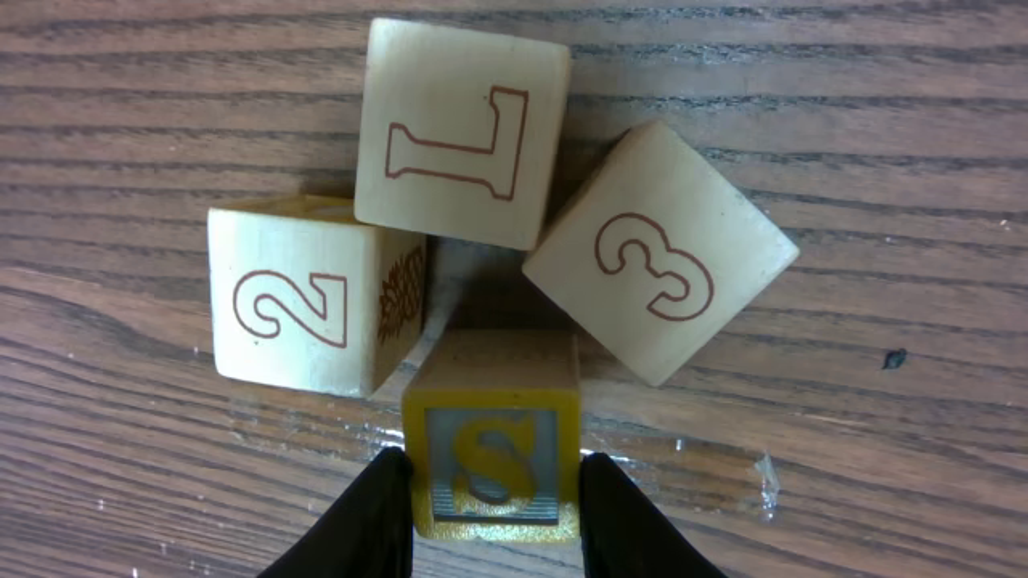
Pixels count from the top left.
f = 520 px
### check: width of the yellow-faced cube at pixel (490, 395) < 0.01m?
A) Yes
B) No
B

